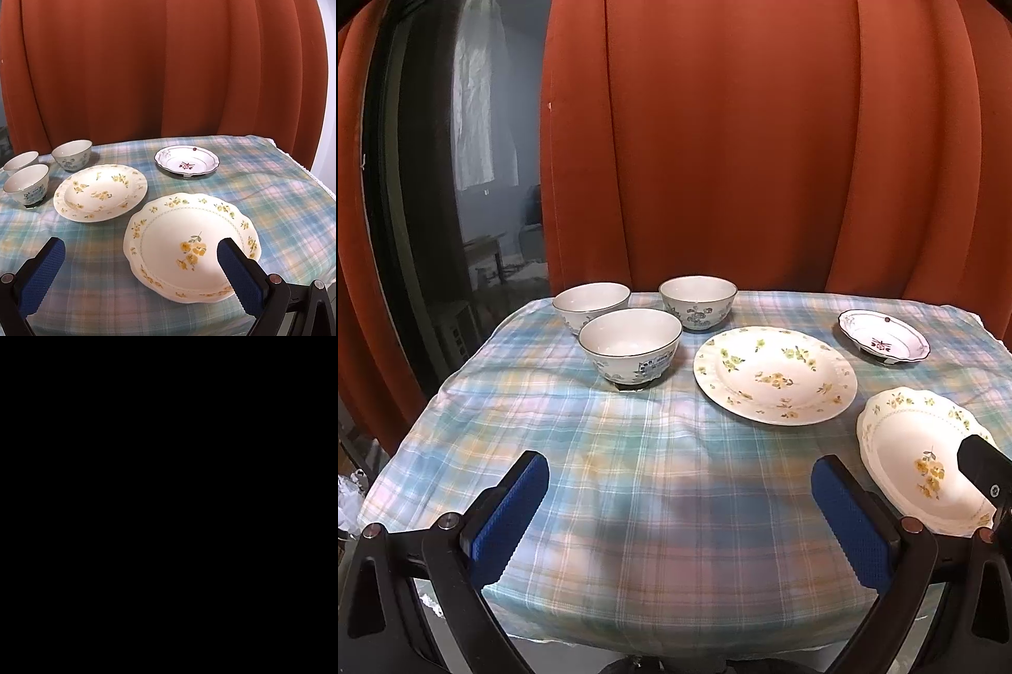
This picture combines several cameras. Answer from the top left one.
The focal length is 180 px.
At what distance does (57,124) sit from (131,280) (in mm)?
584

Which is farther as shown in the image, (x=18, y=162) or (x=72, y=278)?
(x=18, y=162)

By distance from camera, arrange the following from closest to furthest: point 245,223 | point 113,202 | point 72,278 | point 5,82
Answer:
point 72,278, point 245,223, point 113,202, point 5,82

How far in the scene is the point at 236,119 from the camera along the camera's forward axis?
0.698 m

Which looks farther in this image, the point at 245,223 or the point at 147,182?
the point at 147,182

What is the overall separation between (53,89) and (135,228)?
0.538m

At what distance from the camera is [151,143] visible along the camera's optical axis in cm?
65.3

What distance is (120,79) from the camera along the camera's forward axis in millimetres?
550

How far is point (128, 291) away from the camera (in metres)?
0.206

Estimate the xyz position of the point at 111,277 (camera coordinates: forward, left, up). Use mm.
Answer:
(224, 79, -159)

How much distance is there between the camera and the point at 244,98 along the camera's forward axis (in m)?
0.644

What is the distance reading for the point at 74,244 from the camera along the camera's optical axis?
0.882 ft

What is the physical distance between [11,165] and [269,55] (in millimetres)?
1028

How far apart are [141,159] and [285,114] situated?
0.634 meters

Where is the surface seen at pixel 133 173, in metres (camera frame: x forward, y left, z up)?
(0.421, 0.080, -0.012)

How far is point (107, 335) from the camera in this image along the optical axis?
14.4 cm

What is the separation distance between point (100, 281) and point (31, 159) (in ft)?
1.522

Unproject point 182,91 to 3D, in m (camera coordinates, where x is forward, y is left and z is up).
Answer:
(0.601, -0.056, 0.266)

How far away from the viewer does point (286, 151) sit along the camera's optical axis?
2.353ft

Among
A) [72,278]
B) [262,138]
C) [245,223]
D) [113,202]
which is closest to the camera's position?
[72,278]

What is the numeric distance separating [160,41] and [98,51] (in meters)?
0.202

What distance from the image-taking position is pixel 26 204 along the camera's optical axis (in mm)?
315

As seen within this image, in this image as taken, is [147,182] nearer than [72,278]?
No
